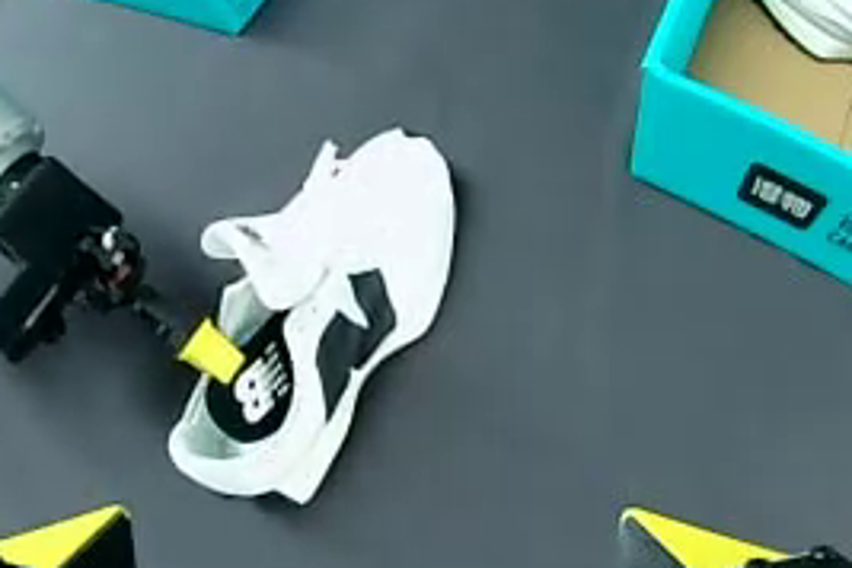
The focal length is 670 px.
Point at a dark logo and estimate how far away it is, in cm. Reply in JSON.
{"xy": [770, 193], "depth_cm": 37.8}
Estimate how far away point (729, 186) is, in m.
0.41
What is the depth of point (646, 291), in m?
0.45
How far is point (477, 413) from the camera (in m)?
0.46
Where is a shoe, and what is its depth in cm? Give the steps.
Pixel: (346, 272)
Edge pixels: (285, 495), (343, 162)
Size in pixels = sqrt((343 - 285)**2 + (495 - 162)**2) = 338 px
True size ~ 23.6 cm
Depth = focal length * true size / size in pixels = 670 * 23.6 / 338 = 46.8 cm
